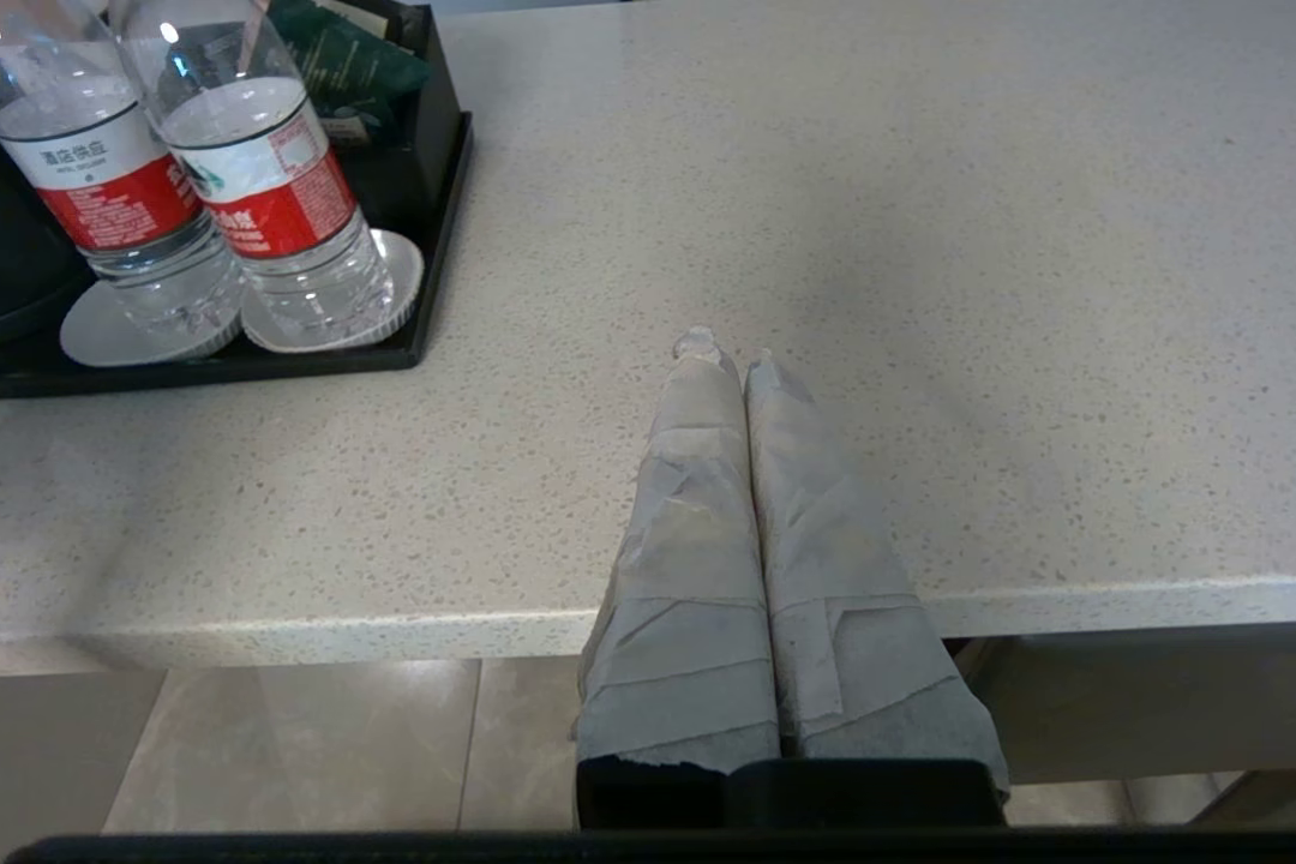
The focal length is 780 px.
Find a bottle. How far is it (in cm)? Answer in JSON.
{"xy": [204, 52], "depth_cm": 29.7}
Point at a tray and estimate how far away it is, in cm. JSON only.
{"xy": [23, 370], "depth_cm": 37.9}
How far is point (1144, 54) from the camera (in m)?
0.52
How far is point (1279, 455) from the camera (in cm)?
30.8
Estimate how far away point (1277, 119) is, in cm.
45.5
